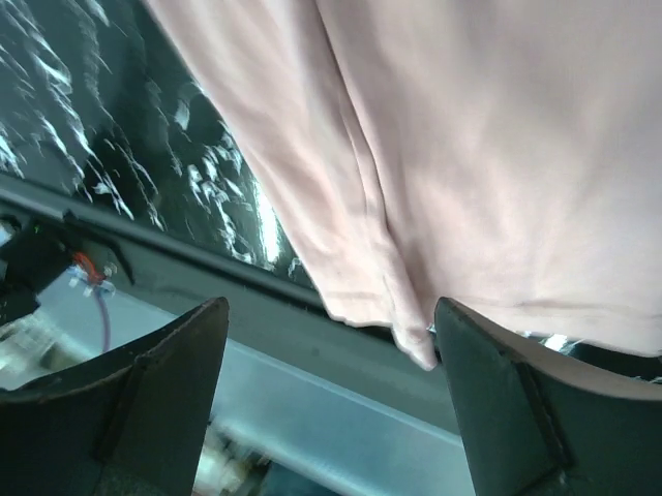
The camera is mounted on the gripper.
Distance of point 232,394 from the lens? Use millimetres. Roughly 620mm
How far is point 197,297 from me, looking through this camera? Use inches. Roughly 16.8in
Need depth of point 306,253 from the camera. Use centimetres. Roughly 28.9cm
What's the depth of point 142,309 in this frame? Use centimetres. Roughly 51.3cm
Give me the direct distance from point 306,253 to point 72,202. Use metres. Roughly 0.268m
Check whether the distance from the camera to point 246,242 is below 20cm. No
